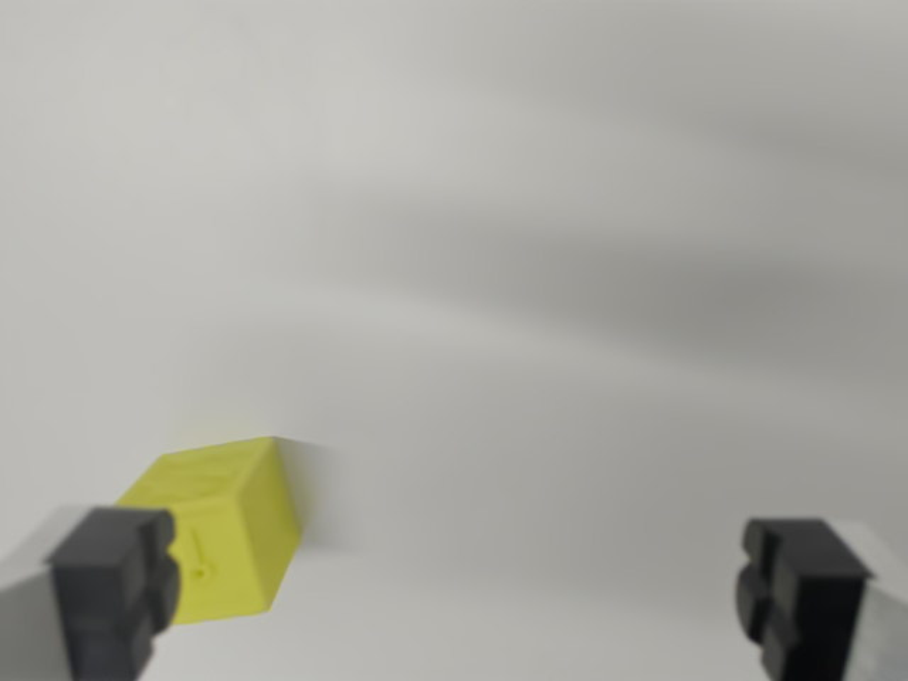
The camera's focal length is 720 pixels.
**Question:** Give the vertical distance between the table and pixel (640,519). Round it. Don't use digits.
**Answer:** zero centimetres

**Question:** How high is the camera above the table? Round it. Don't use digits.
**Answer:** thirty centimetres

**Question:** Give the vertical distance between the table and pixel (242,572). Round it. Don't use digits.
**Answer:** five centimetres

